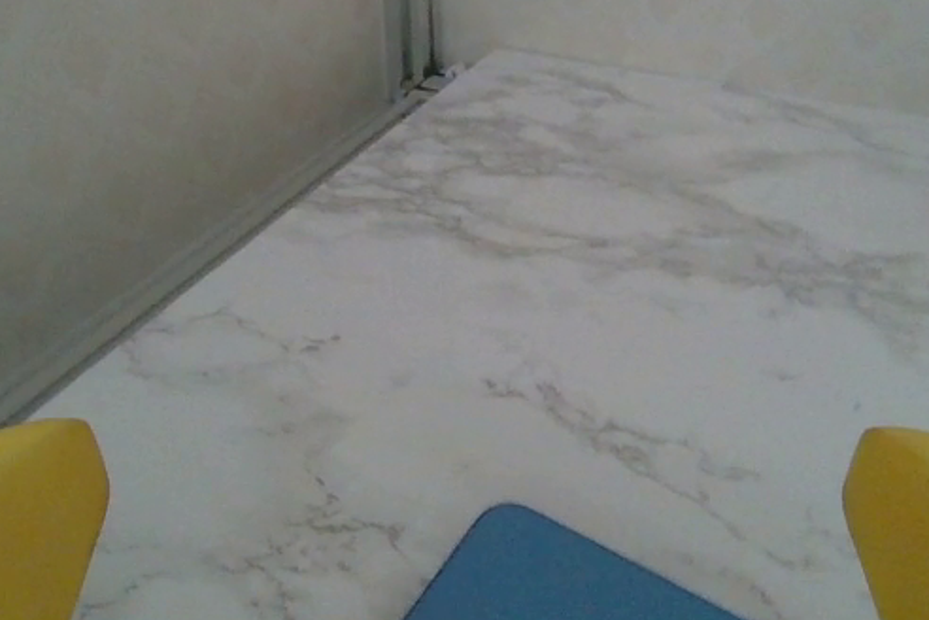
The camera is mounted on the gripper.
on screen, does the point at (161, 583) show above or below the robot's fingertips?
below
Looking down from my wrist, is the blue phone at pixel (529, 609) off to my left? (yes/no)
no
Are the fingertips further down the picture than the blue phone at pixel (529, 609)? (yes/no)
no
